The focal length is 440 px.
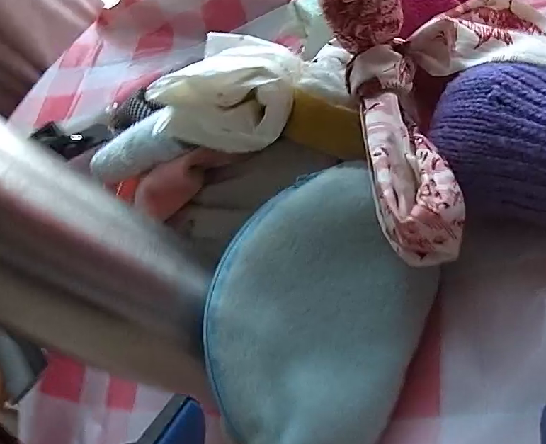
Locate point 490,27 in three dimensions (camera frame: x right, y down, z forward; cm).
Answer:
(7.4, -7.4, 13.4)

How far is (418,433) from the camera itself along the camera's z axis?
130mm

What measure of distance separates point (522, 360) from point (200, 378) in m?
0.117

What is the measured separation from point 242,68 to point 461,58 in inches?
3.17

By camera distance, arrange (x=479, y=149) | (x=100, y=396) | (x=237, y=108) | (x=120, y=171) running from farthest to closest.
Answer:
(x=100, y=396) → (x=120, y=171) → (x=237, y=108) → (x=479, y=149)

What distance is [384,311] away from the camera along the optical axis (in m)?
0.139

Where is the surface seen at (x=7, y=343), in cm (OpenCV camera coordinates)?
(-18.8, 7.3, 25.2)

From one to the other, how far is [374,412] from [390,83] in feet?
0.376

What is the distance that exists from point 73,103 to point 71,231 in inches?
17.03

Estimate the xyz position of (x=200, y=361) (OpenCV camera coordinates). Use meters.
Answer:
(-0.029, 0.051, 0.156)

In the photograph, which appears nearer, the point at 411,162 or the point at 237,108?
the point at 411,162

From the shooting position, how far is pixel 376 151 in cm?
13.2

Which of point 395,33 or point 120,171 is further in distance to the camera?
point 120,171

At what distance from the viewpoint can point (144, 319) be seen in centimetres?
14.1

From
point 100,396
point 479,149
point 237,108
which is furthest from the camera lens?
point 100,396

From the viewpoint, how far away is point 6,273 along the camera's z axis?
0.372 ft

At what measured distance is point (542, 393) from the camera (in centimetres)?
10.7

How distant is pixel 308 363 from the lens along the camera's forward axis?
13.3 centimetres

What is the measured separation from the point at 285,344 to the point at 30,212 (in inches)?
3.57

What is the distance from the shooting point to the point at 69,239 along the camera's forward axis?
125 mm

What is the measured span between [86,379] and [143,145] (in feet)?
0.798

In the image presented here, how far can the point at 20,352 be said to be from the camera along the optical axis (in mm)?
255
